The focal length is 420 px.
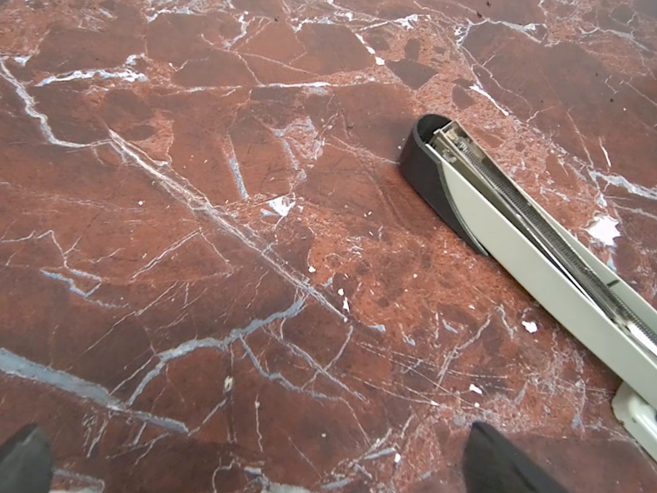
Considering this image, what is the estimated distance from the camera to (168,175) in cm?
19.1

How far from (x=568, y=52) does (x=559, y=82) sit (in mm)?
35

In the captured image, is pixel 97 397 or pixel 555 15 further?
pixel 555 15

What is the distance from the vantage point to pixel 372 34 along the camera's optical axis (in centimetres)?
27.2

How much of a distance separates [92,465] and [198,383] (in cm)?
4.3

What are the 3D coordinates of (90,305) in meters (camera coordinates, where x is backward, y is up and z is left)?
(-0.158, -0.023, 0.096)

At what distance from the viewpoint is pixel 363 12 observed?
0.914 feet

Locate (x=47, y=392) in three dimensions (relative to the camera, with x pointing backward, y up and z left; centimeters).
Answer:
(-14.3, -5.0, 10.3)

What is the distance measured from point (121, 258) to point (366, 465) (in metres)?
0.12

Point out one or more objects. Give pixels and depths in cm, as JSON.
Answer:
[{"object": "long stapler", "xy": [566, 261], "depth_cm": 20.1}]

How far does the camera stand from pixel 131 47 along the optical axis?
0.21 m

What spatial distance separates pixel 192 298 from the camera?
17.2cm

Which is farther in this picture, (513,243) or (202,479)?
(513,243)

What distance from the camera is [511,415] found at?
193 millimetres

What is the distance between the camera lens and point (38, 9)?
0.21 meters

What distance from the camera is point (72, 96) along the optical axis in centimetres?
19.2

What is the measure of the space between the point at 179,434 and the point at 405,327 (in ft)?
0.33

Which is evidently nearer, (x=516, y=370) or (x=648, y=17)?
(x=516, y=370)
